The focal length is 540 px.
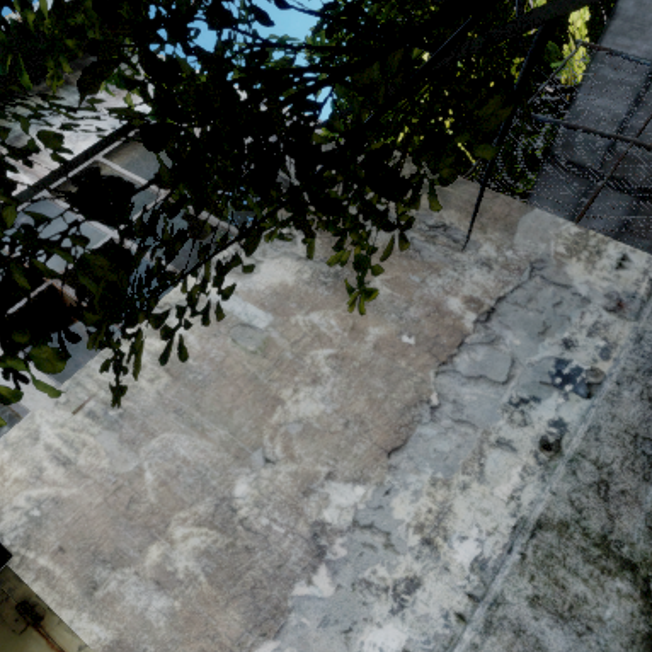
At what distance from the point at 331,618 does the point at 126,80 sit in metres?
4.16

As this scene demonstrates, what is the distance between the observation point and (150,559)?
3.93m

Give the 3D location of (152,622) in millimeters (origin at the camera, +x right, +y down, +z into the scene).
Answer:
(-1278, 2185, 3640)

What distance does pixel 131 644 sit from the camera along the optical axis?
3533 mm

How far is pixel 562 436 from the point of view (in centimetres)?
492

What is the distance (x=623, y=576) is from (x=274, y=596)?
264 cm

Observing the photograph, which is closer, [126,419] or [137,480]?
[137,480]

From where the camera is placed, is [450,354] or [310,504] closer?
[310,504]

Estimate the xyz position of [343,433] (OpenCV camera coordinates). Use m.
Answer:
(0.14, 0.97, 4.79)

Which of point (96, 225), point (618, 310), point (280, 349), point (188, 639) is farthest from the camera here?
point (96, 225)

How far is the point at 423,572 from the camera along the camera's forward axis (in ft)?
13.3

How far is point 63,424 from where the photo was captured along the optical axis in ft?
15.2

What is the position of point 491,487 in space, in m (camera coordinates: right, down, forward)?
(1.35, 1.37, 4.56)

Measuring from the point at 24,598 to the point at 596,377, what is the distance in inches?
208

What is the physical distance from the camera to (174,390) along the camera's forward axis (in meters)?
4.95

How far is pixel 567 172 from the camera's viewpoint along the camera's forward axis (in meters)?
11.3

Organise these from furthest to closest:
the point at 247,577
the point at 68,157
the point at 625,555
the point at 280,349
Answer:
1. the point at 68,157
2. the point at 280,349
3. the point at 625,555
4. the point at 247,577

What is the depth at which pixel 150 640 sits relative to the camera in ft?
11.7

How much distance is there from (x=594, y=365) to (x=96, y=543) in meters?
4.77

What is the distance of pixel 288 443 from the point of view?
468 cm

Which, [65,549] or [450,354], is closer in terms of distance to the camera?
[65,549]

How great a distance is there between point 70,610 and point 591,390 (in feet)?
15.9

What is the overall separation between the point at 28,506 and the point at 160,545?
1198 millimetres
